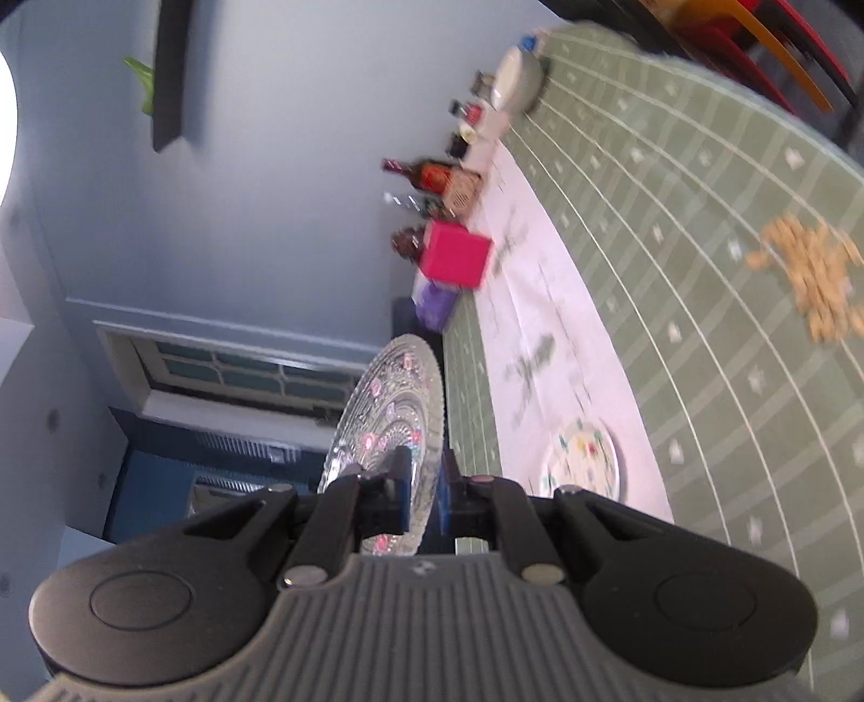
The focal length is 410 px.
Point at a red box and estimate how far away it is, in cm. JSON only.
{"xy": [454, 257], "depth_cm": 82.0}
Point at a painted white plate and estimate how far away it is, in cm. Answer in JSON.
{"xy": [580, 457], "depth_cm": 42.1}
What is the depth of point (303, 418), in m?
2.25
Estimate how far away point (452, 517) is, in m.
0.09
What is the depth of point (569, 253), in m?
0.51
